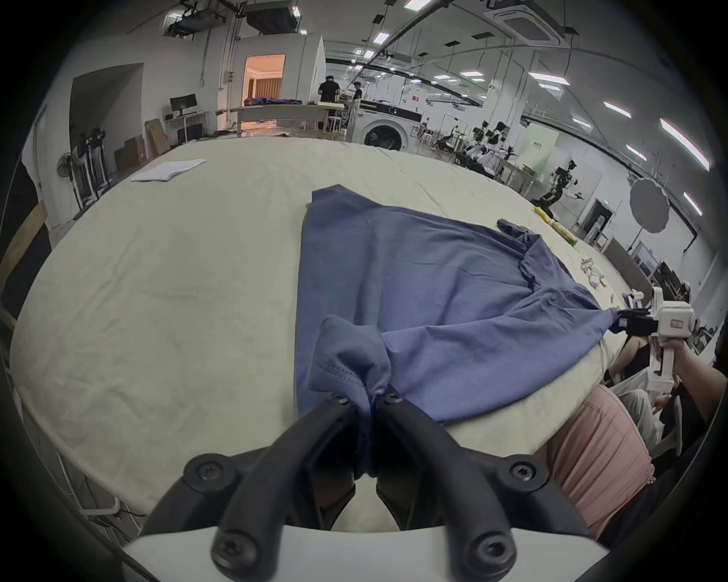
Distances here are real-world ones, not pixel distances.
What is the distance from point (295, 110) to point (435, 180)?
4.558 ft

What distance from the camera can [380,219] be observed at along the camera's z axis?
32.5cm

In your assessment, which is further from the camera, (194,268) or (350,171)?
(350,171)

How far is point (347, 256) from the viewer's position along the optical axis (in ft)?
0.84

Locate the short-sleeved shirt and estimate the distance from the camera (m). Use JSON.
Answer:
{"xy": [425, 306], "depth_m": 0.232}

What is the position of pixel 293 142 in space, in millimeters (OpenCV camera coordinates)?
(-281, -588, 687)

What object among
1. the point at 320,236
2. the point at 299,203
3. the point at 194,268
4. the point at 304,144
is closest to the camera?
the point at 194,268

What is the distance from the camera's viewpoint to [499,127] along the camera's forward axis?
3.23 metres

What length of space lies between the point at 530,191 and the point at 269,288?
6.11 metres

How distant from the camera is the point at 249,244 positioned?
9.28 inches

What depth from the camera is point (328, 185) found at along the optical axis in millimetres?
403

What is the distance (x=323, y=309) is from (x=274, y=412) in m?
0.10

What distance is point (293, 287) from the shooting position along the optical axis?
20.9cm

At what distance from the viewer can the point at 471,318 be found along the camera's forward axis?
0.23 meters

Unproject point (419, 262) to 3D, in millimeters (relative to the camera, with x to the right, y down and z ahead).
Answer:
(73, -40, 282)

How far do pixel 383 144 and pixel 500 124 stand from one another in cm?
397.6

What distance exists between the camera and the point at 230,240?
235 millimetres

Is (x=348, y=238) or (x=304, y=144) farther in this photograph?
(x=304, y=144)
